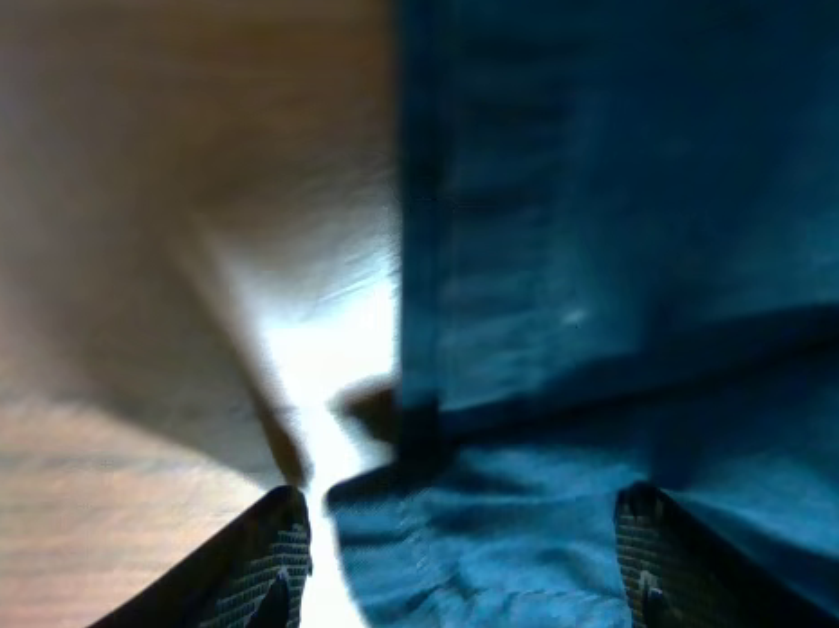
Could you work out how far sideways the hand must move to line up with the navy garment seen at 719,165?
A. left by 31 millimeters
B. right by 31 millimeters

B

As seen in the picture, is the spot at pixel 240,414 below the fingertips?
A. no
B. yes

A

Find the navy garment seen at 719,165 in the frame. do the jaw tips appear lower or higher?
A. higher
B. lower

B

